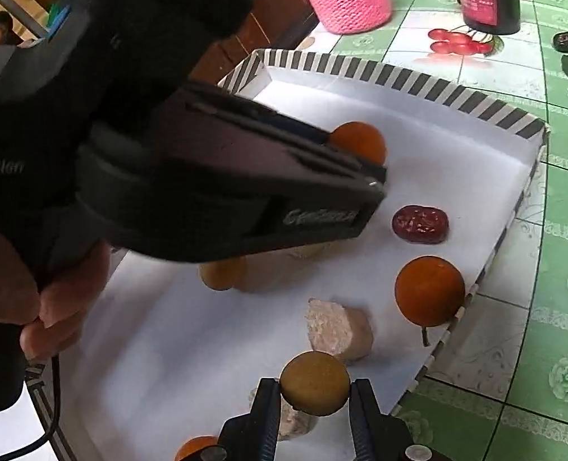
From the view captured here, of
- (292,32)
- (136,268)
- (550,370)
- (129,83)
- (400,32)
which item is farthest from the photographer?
(292,32)

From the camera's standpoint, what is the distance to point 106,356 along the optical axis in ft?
0.723

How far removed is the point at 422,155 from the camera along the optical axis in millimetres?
194

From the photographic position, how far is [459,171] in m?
0.179

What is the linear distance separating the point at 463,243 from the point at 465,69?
6.35 inches

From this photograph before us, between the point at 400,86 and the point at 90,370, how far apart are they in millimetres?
298

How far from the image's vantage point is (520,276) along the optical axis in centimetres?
14.1

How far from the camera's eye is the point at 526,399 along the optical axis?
11.2cm

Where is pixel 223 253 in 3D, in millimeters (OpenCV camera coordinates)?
(-12, 4, 65)

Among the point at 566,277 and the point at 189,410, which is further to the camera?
the point at 189,410

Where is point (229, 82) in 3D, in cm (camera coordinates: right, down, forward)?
(-4.5, -12.0, 25.8)

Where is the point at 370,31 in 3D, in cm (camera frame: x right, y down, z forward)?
(8.1, -20.9, 30.5)

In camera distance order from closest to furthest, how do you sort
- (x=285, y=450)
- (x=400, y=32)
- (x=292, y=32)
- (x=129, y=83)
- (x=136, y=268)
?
(x=129, y=83)
(x=285, y=450)
(x=136, y=268)
(x=400, y=32)
(x=292, y=32)

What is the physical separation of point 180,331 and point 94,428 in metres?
0.110

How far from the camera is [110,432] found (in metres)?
0.190

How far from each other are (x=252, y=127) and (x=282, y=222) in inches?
1.40

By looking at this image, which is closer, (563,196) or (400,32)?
(563,196)

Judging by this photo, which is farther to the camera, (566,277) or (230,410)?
(230,410)

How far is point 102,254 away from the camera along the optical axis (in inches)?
4.23

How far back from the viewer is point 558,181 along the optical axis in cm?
15.3

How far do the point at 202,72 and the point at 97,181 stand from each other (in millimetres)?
1481

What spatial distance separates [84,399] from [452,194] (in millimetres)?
292

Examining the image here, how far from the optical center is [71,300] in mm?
94
